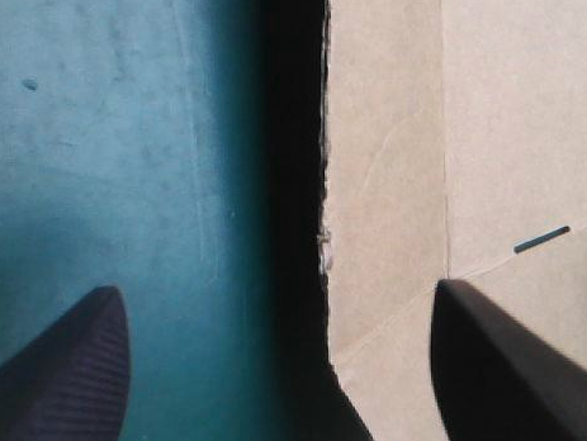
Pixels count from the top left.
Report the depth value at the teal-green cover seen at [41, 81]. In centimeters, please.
approx. 15.3 centimeters
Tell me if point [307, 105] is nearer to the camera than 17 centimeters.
nope
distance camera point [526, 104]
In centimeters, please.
approx. 31.2 centimeters
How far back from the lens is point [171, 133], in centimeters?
approx. 17.9 centimeters
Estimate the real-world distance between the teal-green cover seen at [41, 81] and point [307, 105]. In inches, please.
approx. 3.6 inches
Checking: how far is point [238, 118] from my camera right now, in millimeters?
approx. 196 millimeters
